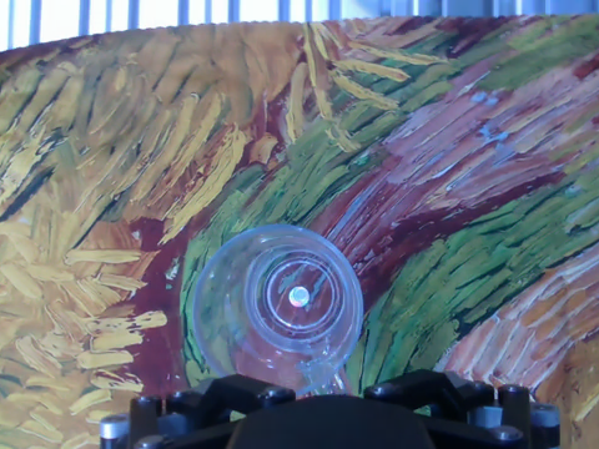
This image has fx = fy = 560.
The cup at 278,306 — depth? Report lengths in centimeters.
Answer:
42.4
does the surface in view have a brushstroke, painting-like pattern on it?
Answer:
Yes, it's covered in a painted brushstroke pattern.
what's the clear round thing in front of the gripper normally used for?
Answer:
Holding drinks
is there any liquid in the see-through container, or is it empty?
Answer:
It looks empty.
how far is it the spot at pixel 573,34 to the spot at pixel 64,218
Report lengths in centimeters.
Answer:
41.2
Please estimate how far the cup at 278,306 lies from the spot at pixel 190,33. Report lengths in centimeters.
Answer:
22.1
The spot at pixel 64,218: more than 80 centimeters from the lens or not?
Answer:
Nope
